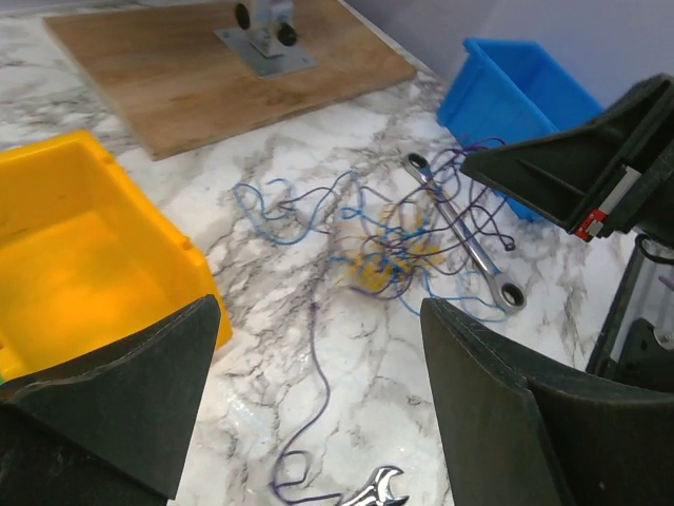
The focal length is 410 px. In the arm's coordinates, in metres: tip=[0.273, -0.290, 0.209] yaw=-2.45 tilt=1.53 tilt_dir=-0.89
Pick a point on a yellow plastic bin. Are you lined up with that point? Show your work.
Yellow plastic bin: pixel (97, 266)
Spot straight below the gripper: (249, 439)
Offset right in the picture ≈ -0.136 m
Offset up in the picture ≈ 0.115 m
Picture right, in the arm's axes = (cos(yaw), sin(yaw)) = (cos(-2.45), sin(-2.45)) = (-0.770, -0.638)
Picture up, in the arm's axes = (-sin(yaw), cos(yaw)) = (0.638, -0.770)
Move = offset right * picture right + offset up * picture up = -0.136 * (-0.770, -0.638) + 0.115 * (0.638, -0.770) = (0.178, -0.002) m
New position = tip + move = (0.273, -0.290) + (0.178, -0.002) = (0.451, -0.292) m
Length of the move = sqrt(0.178^2 + (-0.002)^2) = 0.178 m
Lined up (within 0.02 m)? 0.178 >= 0.02, so no
